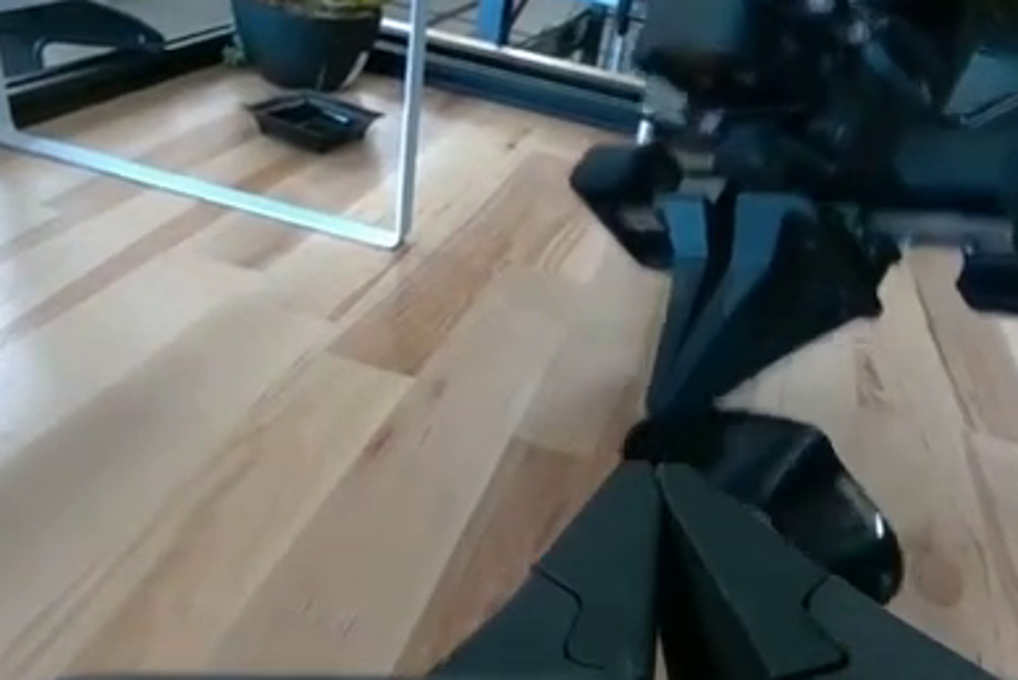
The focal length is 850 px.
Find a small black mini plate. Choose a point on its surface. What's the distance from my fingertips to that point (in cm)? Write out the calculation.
Where the fingertips would meet: pixel (667, 511), depth ≈ 11.0 cm
Small black mini plate: pixel (310, 119), depth ≈ 53.7 cm
Forward = object depth − fingertip depth = 53.7 − 11.0 = 42.7 cm
Right of the fingertips ≈ -18.6 cm
Down from the fingertips ≈ -17.3 cm
Total distance = √(forward² + right² + down²) = √(42.7² + (-18.6)² + (-17.3)²) = 49.7 cm
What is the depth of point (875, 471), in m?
0.342
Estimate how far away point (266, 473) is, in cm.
27.9
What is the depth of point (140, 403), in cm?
29.7
